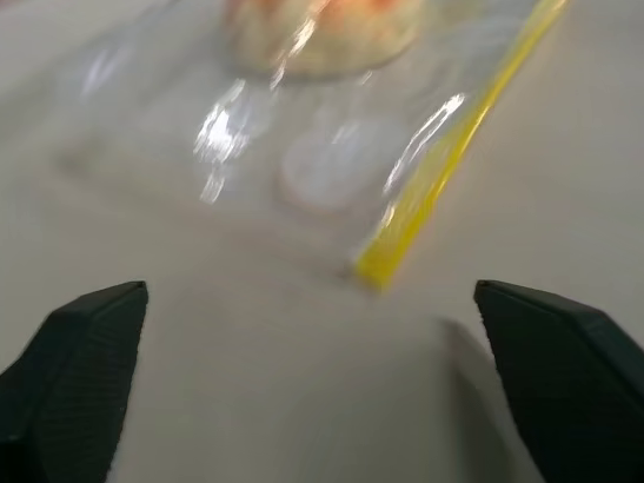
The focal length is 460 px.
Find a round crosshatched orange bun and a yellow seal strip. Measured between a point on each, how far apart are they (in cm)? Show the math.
Round crosshatched orange bun: pixel (293, 24), depth: about 19.3 cm
Yellow seal strip: pixel (379, 259), depth: about 12.5 cm
Gap in the image plane: about 10.1 cm
Depth gap = 19.3 - 12.5 = 6.8 cm
Distance = sqrt(gap in the image plane^2 + depth gap^2) = sqrt(10.1^2 + 6.8^2) = 12.2 cm
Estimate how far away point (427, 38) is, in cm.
19.7
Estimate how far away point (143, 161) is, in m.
0.169
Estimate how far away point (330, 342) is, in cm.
11.1
